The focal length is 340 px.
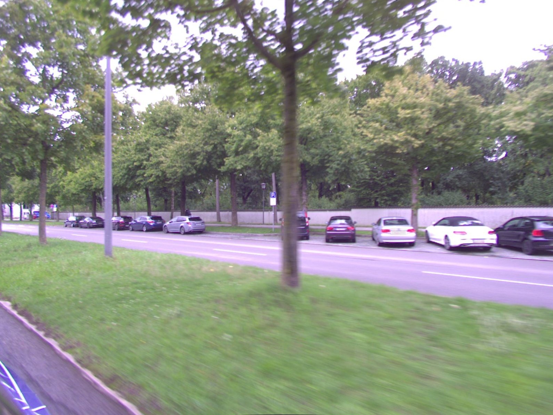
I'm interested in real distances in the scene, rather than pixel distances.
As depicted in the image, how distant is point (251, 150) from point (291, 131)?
65.3ft

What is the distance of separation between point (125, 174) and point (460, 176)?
31571 millimetres

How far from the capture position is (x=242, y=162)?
23.9 m

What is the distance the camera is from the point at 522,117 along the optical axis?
14.2 m

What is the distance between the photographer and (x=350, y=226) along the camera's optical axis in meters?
18.4

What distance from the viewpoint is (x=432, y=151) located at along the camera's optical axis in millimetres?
19310

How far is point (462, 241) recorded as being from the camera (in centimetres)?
1390

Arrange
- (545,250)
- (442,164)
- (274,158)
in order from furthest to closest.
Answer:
(274,158), (442,164), (545,250)

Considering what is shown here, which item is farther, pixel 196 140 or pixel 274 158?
pixel 196 140

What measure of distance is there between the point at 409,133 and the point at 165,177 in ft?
78.3

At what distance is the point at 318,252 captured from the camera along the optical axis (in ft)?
47.9

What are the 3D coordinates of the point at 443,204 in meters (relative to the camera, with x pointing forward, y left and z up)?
(29.28, -14.39, 0.20)

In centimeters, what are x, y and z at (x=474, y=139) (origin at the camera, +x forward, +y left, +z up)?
(1841, -1071, 358)

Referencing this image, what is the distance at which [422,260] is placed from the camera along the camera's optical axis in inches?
474

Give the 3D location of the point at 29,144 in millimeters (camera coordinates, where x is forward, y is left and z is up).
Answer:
(11626, 8181, 2027)

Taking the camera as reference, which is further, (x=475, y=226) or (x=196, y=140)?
(x=196, y=140)

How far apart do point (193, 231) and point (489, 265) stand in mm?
21173

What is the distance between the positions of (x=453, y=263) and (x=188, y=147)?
68.0 ft

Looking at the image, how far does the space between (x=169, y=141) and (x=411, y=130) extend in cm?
2321

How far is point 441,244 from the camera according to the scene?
1587cm

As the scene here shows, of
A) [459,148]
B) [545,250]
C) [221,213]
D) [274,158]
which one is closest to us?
[545,250]

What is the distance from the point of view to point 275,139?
71.8ft

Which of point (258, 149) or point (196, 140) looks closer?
point (258, 149)
